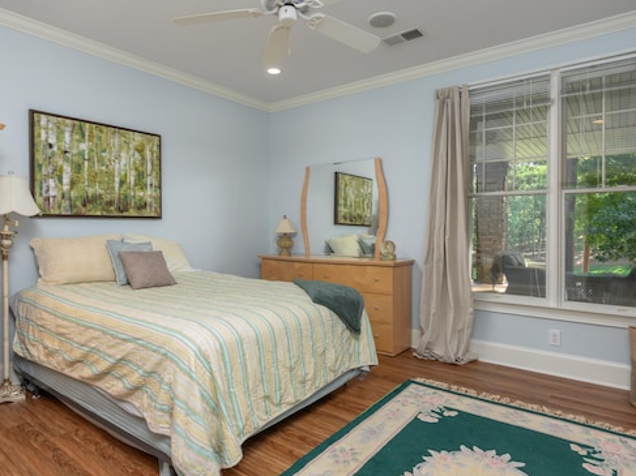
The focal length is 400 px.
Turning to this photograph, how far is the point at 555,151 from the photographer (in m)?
3.22

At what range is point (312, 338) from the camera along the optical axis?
2.38 metres

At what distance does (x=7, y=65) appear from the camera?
2818mm

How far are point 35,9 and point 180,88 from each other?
4.53ft

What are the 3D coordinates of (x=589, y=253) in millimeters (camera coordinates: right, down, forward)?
(2099, 121, 3156)

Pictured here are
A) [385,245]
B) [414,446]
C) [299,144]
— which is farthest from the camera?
[299,144]

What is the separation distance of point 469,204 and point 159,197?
9.35 ft

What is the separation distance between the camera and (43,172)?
2.98 meters

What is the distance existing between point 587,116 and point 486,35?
3.26 feet

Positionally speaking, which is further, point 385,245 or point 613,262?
point 385,245

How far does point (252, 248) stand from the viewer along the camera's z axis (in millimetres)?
4796

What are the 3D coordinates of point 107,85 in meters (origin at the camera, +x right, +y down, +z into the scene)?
(-1.79, -1.30, 3.39)

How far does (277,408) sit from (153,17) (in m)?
2.75

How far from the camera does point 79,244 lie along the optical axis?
297 centimetres

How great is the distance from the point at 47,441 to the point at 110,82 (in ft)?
9.04

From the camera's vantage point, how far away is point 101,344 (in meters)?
2.02

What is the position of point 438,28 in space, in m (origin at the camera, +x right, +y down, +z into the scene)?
(0.90, -1.58, 3.02)

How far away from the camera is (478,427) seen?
7.65 ft

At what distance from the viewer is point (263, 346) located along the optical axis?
79.4 inches

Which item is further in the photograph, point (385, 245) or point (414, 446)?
point (385, 245)

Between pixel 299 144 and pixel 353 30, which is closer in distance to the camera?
pixel 353 30

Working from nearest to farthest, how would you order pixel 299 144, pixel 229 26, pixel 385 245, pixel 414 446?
pixel 414 446 → pixel 229 26 → pixel 385 245 → pixel 299 144

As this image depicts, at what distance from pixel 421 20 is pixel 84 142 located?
2762mm
